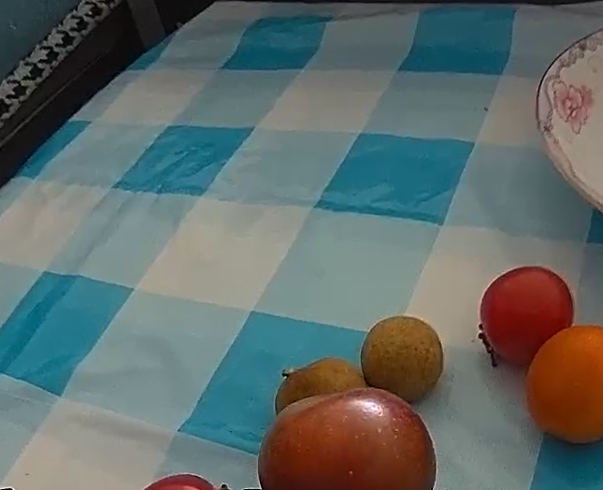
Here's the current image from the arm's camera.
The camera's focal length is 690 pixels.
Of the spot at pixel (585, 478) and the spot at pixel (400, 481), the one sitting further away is the spot at pixel (585, 478).
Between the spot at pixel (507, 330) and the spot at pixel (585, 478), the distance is 5.0 centimetres.
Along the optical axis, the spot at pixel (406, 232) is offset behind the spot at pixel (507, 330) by 6.8 centimetres.
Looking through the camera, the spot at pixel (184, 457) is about 21.1 centimetres away.
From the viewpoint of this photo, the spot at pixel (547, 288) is 19.6 centimetres away.
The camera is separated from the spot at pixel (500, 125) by 30.4 centimetres.
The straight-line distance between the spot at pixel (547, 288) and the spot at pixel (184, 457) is 12.4 centimetres.
